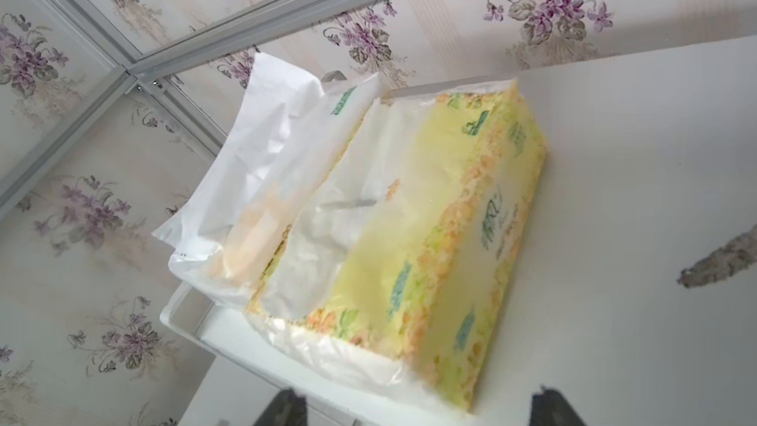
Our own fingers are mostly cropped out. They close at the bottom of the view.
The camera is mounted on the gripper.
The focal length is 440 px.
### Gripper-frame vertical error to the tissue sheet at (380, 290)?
Go 2 cm down.

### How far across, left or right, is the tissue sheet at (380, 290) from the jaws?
Roughly 1 cm to the left.

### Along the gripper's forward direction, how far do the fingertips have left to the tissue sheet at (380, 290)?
6 cm ahead.

